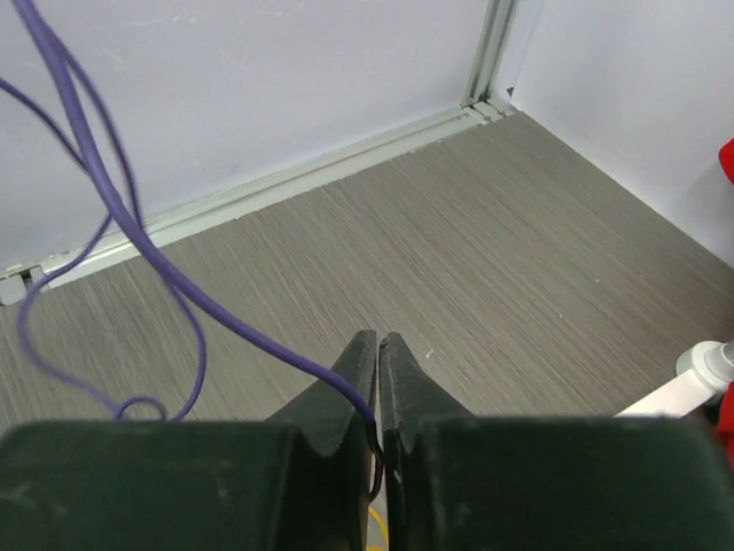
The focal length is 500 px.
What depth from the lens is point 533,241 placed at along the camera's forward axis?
1.812 ft

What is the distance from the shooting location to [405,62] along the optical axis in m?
0.66

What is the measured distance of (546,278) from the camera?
1.705ft

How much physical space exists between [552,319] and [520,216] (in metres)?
0.14

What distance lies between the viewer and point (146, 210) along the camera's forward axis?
57.7cm

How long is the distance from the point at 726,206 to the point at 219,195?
583 mm

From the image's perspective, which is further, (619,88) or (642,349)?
(619,88)

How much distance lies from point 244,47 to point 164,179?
171mm

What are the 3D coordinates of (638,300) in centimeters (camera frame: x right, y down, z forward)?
(28.6, 2.6, 51.0)

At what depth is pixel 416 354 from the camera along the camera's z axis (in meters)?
0.45

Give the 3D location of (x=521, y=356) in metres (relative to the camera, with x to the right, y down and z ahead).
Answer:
(0.144, 0.076, 0.458)

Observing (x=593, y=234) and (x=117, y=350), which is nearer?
(x=117, y=350)

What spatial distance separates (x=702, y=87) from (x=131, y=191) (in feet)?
2.01

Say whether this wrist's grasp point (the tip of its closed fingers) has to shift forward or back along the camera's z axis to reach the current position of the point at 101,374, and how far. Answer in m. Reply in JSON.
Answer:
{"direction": "forward", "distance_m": 0.272}

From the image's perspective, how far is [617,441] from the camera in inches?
1.29

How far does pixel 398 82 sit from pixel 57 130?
410 mm

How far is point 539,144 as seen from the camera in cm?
66.8

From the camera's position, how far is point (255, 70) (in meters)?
0.54

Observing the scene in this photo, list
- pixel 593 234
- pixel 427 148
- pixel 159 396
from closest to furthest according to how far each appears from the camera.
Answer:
pixel 159 396 → pixel 593 234 → pixel 427 148

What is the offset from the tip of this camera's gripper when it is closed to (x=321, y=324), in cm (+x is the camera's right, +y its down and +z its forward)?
(-4.4, 2.6, 31.7)

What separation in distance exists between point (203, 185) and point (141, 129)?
0.10m

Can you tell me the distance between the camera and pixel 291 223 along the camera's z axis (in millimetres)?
543

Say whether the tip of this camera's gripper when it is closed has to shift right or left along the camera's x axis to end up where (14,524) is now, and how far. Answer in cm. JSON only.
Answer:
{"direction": "left", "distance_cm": 2.4}

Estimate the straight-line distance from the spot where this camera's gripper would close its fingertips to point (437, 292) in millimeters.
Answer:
357

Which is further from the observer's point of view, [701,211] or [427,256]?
[701,211]

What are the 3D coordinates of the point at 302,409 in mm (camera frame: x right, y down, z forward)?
(-11, 23, 87)

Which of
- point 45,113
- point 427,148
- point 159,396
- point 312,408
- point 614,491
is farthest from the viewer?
point 427,148
